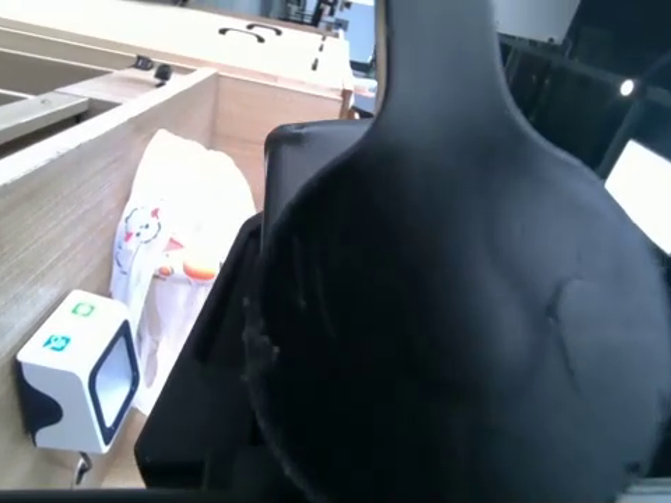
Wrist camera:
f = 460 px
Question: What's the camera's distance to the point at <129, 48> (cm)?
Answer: ~86.4cm.

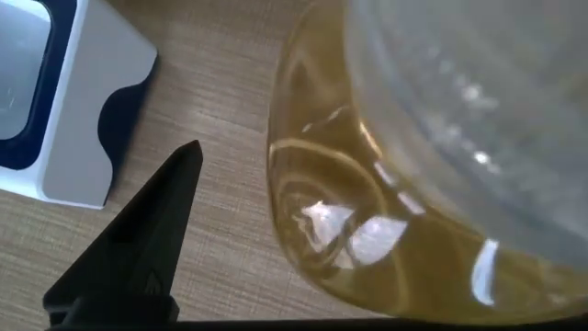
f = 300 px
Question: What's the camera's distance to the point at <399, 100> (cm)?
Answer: ~20.1cm.

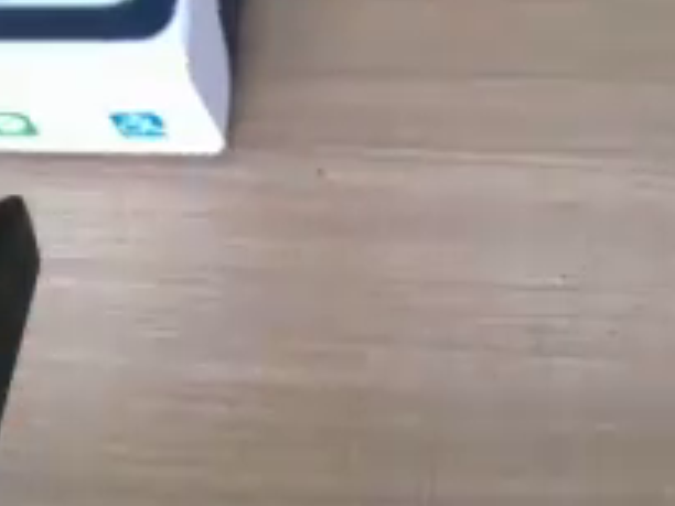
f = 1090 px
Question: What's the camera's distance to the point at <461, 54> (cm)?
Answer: ~37.8cm.

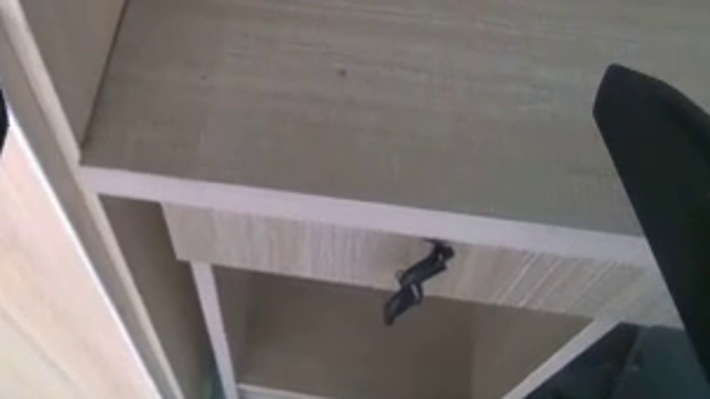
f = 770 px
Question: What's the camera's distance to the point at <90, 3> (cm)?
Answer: ~33.2cm.

